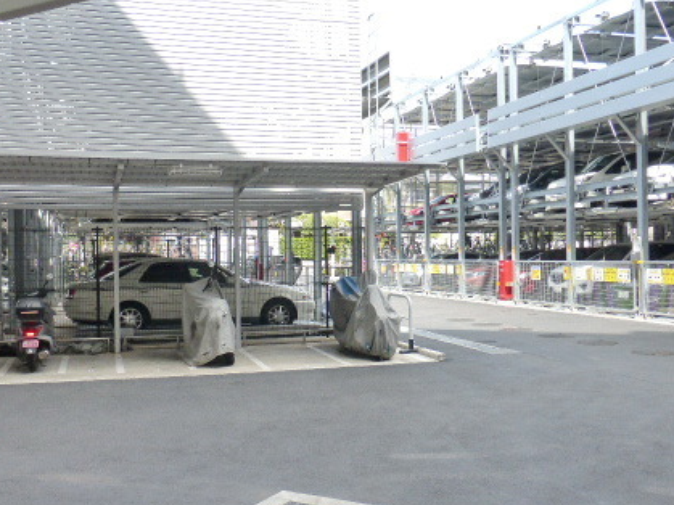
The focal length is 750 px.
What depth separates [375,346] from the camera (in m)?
12.1

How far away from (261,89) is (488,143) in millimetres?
12200

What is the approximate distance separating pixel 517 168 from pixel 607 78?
5141 mm

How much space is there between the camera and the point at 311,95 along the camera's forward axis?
13.5m

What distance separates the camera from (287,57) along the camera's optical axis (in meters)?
13.5

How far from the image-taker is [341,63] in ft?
45.1

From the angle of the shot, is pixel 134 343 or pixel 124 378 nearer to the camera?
pixel 124 378

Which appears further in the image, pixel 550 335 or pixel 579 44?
pixel 579 44

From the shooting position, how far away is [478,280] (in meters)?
25.1

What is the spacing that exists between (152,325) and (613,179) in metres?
12.8

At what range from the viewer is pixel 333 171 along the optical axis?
507 inches

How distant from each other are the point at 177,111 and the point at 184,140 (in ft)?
1.71

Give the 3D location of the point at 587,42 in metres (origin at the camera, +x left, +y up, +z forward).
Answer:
(-7.31, 6.14, 22.32)

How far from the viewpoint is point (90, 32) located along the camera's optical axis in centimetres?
1252

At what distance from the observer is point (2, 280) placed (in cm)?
1535

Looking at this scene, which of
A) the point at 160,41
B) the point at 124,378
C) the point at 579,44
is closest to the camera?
the point at 124,378

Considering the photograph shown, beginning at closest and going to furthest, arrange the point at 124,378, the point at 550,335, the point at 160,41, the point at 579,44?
the point at 124,378, the point at 160,41, the point at 550,335, the point at 579,44

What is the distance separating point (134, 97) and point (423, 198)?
68.9ft

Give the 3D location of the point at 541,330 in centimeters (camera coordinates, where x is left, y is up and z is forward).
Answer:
(-435, -167, 1622)

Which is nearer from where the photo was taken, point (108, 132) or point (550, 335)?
point (108, 132)

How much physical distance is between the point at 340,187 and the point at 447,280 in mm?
13324

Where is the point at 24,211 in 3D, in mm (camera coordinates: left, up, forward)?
(7042, 927, 16428)

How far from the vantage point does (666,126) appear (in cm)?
2406
